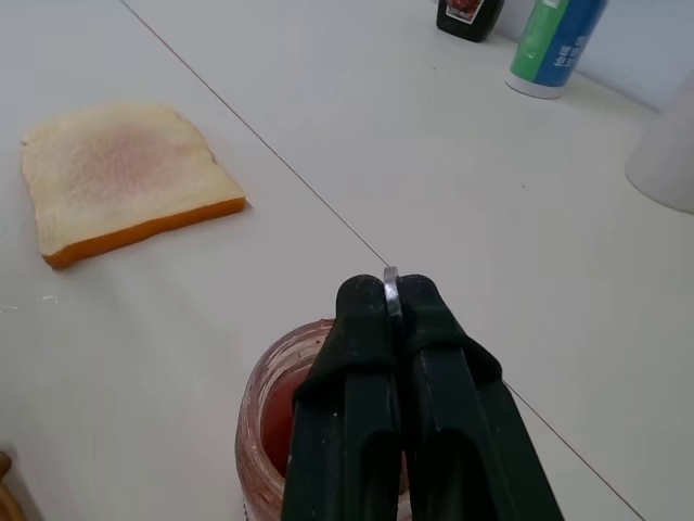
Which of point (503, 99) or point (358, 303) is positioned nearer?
point (358, 303)

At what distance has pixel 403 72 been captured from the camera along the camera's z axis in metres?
0.43

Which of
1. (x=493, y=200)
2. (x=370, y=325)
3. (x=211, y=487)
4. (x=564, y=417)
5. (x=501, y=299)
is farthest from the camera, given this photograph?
(x=493, y=200)

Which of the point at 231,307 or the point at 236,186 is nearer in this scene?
the point at 231,307

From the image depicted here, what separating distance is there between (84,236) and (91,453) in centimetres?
11.4

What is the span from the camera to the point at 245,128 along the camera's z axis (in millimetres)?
329

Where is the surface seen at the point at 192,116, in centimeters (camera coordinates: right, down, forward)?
(-11.7, -11.2, 33.2)

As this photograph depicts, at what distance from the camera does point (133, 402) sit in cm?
18.0

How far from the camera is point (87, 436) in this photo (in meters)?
0.17

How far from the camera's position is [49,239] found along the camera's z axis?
0.22 meters

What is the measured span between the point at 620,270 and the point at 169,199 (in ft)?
0.95

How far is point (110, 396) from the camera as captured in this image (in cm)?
18.0

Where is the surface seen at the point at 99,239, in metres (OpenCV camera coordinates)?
(-0.130, -0.011, 0.227)

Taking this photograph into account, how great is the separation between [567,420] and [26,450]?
231 millimetres

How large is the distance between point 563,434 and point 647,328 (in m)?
0.10

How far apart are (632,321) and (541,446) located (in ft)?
0.36

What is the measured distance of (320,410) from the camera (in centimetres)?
6.4

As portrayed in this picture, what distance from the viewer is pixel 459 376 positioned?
2.50 inches

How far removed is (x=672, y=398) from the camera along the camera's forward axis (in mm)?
216

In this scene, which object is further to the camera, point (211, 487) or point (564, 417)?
point (564, 417)

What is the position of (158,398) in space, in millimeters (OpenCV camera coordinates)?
(-79, 60, 183)

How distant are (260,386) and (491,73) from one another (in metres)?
0.46

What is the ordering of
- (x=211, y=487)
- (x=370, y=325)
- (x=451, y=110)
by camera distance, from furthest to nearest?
(x=451, y=110) → (x=211, y=487) → (x=370, y=325)
